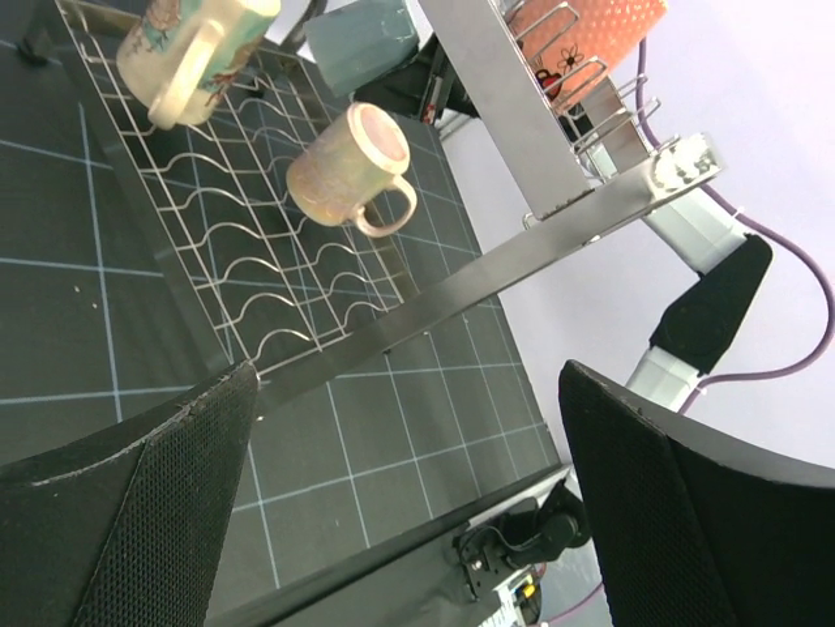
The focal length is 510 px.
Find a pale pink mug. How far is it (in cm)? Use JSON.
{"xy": [351, 163], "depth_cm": 49.5}
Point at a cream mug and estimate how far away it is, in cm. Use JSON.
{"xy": [217, 52], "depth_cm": 43.0}
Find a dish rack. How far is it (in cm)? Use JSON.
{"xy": [509, 118], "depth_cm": 24.4}
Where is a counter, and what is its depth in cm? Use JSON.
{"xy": [52, 325], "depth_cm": 38.1}
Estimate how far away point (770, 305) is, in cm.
73.9
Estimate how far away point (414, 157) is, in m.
0.929
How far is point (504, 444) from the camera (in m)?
0.762
